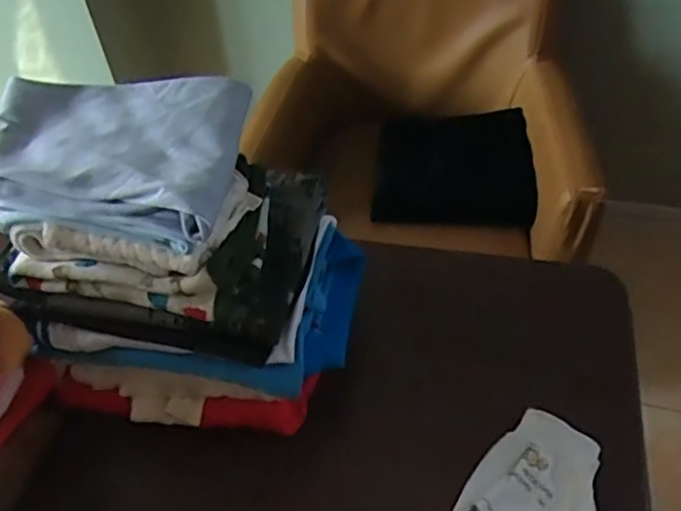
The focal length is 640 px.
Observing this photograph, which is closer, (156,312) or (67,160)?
(67,160)

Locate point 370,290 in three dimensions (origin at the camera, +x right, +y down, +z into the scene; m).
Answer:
(0.040, 0.047, 0.859)

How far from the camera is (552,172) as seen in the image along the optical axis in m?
1.255

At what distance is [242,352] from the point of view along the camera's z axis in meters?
0.604

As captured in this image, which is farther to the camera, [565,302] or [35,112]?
[565,302]

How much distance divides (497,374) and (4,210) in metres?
0.610

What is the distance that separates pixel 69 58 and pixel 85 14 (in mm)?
188

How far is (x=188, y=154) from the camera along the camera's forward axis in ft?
1.751

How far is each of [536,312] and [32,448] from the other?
0.626 metres

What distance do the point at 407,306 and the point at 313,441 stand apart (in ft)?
0.740

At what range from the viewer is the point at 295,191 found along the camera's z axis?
665 millimetres

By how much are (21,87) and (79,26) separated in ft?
3.775

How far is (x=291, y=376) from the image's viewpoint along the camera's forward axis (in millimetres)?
616

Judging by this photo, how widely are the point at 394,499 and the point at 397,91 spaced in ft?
3.226

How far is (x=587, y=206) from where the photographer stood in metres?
1.190

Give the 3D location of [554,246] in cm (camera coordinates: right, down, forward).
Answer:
(41.7, -1.7, 127.3)

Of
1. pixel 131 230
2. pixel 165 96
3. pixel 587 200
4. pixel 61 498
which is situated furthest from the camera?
pixel 587 200

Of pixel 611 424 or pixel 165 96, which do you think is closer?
pixel 165 96

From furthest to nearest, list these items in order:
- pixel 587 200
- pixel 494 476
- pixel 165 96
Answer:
pixel 587 200, pixel 494 476, pixel 165 96

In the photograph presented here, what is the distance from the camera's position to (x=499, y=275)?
0.841 m

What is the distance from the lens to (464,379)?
2.820 feet

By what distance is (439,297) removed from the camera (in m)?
0.857

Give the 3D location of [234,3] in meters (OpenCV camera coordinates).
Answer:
(-0.298, -0.705, 1.792)
